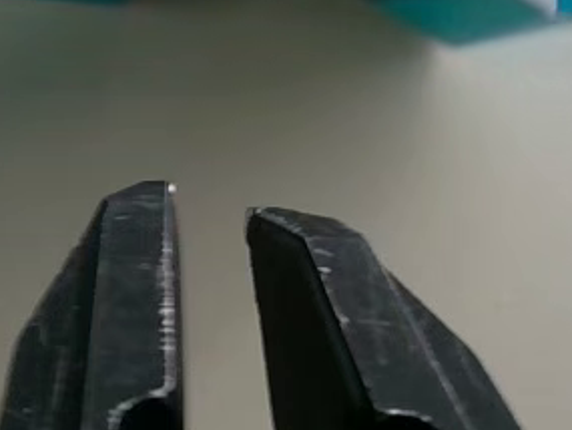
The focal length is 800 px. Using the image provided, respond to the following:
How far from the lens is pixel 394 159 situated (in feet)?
0.749

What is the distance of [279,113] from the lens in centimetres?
22.5

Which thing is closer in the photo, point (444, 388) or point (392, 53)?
point (444, 388)

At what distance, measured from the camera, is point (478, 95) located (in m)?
0.234

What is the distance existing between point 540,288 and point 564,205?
2.4cm

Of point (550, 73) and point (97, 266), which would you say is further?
point (550, 73)

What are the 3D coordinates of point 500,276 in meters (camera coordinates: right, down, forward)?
(0.057, 0.016, 0.226)

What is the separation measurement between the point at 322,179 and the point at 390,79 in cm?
3.6

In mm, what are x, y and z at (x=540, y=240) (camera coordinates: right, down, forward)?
(68, 7, 229)

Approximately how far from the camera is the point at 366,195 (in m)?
0.225

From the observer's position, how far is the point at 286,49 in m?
0.229

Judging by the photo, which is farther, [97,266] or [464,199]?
[464,199]

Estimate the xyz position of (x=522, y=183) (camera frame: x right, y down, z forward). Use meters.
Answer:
(0.064, -0.009, 0.231)

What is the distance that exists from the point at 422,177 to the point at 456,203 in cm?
1.1

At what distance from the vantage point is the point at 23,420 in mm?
61

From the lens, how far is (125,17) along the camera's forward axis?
0.742ft

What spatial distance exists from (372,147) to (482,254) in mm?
41

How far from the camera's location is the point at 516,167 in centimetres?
23.1

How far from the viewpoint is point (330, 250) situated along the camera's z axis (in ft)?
0.268

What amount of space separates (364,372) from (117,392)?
20 millimetres
